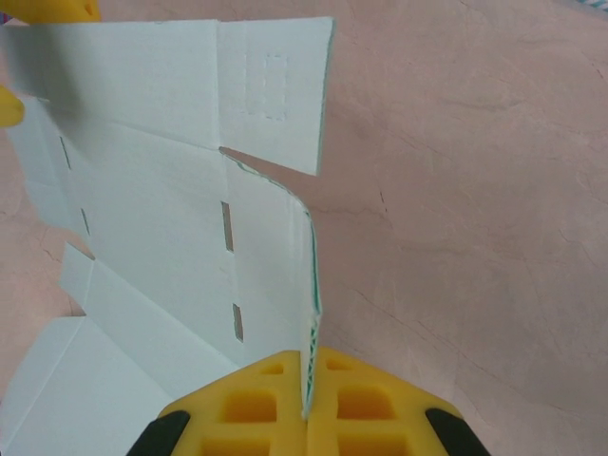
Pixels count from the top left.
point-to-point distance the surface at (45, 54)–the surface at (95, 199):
0.08 meters
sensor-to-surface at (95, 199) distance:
0.21 meters
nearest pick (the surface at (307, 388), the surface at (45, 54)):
the surface at (307, 388)
